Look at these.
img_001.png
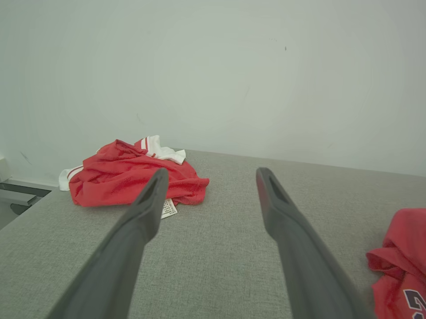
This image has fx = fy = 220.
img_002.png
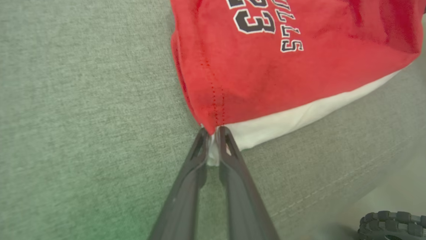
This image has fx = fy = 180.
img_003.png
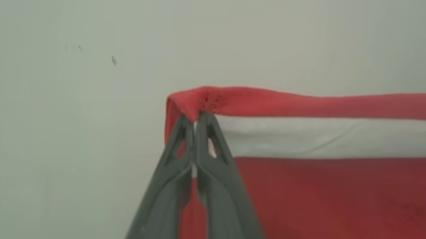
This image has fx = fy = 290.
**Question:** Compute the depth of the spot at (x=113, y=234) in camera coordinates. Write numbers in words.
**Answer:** Thirteen inches.

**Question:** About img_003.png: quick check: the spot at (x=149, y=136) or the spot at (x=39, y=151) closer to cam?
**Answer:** The spot at (x=39, y=151).

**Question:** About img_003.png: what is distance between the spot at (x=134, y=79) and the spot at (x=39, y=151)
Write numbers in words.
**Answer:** Five inches.

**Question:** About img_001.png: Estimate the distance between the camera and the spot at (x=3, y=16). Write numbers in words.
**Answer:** Twenty-four inches.

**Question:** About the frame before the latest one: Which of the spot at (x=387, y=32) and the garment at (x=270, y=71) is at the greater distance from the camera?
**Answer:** The spot at (x=387, y=32).

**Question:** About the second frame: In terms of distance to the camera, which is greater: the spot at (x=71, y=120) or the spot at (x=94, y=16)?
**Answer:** The spot at (x=94, y=16).

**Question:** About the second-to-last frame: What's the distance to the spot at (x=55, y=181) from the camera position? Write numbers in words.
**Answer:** Three inches.

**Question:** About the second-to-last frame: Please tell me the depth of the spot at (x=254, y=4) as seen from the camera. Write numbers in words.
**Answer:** Five inches.

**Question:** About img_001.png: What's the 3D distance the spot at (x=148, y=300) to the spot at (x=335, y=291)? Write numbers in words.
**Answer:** Eight inches.

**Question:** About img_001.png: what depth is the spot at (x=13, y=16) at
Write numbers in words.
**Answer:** Twenty-four inches.

